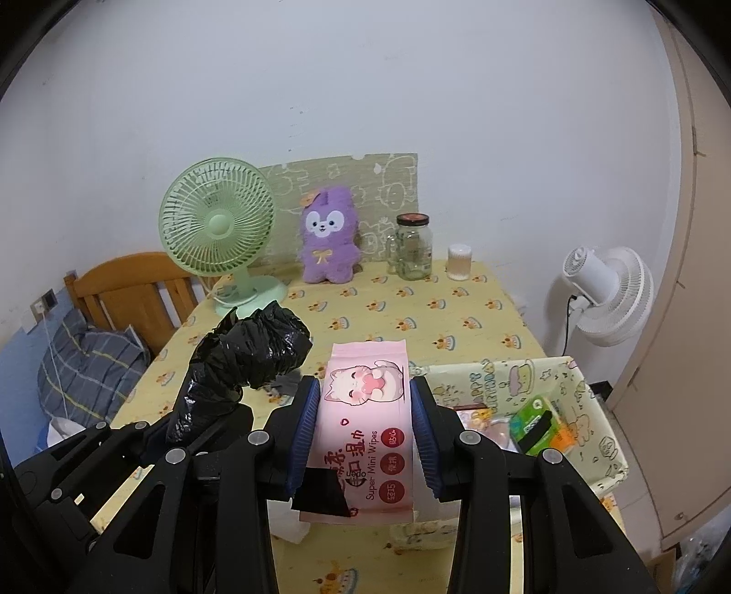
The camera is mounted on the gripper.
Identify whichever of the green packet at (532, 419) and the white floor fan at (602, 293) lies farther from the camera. the white floor fan
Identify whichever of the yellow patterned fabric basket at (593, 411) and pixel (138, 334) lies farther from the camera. pixel (138, 334)
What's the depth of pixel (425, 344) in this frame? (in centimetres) 43.8 cm
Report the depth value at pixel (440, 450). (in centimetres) 7.4 cm
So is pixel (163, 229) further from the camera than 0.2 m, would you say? yes
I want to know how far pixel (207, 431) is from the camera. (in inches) 4.2 in
